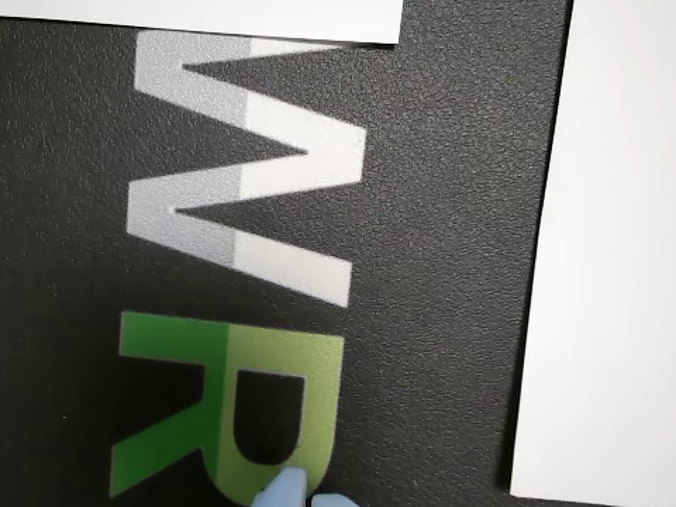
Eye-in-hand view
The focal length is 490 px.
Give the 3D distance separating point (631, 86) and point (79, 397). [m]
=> 0.127 meters
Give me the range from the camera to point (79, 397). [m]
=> 0.099 meters
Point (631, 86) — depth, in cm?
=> 10.0 centimeters
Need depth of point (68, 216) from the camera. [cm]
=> 9.5 centimeters
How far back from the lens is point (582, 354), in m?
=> 0.102 meters
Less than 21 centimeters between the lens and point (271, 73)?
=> yep
